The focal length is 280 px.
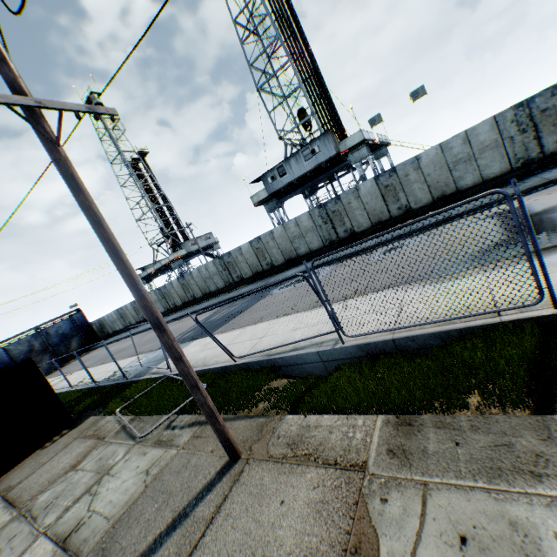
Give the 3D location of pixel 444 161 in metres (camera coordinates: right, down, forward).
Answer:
(9.10, -6.43, 15.29)

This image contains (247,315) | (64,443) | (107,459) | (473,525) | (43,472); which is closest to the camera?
(473,525)

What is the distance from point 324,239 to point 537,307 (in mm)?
15999

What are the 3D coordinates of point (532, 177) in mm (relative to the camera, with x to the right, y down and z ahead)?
(12063, -4821, 13242)

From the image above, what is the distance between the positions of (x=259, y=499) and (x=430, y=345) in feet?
13.4

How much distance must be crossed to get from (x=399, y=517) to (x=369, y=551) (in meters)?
0.42

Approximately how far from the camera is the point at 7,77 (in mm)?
3664

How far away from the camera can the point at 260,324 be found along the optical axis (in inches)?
453

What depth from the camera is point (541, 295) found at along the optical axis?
14.6ft

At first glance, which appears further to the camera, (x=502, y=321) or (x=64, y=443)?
(x=64, y=443)

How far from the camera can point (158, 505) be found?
452cm

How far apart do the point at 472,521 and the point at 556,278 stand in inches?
192

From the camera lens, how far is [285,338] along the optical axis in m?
8.77

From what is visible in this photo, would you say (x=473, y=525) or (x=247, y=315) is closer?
(x=473, y=525)

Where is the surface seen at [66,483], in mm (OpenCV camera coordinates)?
(-5038, 4873, 6621)

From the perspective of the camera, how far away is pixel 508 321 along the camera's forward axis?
4734mm

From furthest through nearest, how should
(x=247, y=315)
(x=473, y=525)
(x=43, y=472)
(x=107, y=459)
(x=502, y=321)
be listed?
1. (x=247, y=315)
2. (x=43, y=472)
3. (x=107, y=459)
4. (x=502, y=321)
5. (x=473, y=525)

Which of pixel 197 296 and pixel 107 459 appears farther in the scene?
pixel 197 296

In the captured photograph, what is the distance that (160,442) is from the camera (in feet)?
20.9

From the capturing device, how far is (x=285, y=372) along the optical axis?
25.5 feet

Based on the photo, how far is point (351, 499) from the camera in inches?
125

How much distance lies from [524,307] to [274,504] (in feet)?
16.1

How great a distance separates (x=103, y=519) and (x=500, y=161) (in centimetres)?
1994
